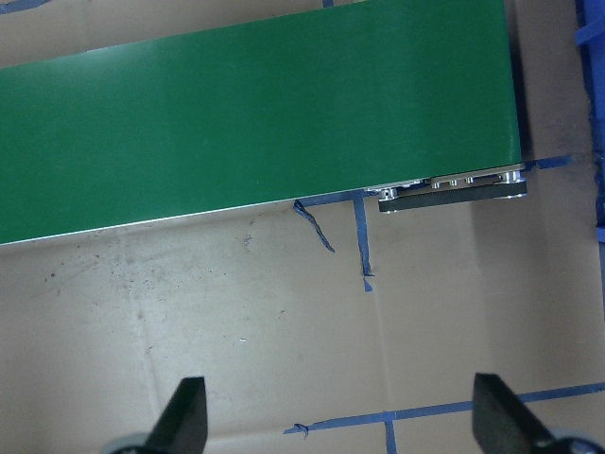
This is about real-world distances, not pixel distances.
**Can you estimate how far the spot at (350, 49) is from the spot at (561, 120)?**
22.8 cm

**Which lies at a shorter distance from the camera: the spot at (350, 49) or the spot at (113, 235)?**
the spot at (350, 49)

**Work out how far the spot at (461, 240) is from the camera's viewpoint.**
44.5 cm

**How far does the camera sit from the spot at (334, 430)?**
47.1 cm

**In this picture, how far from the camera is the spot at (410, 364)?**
46.0 cm

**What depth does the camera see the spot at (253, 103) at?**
36.7 cm

